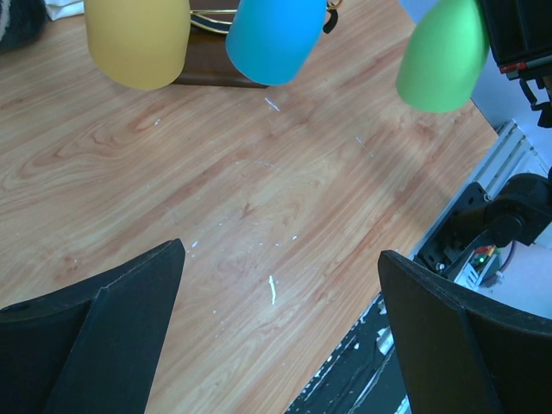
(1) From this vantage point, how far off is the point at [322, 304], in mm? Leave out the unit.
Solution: 426
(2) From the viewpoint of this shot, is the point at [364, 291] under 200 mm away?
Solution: nope
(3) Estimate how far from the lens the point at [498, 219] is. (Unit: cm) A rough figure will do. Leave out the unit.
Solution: 44
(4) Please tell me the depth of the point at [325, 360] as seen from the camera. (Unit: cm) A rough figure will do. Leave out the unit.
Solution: 41
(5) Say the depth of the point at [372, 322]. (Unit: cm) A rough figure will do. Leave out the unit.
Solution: 45
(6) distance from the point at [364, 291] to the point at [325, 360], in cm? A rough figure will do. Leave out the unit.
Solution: 10
